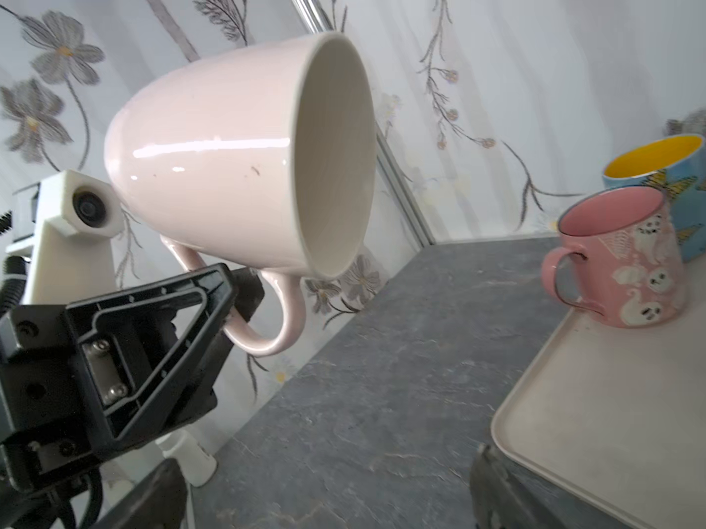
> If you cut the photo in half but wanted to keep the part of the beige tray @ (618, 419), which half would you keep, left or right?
Right.
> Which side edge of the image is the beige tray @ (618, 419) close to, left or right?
Right.
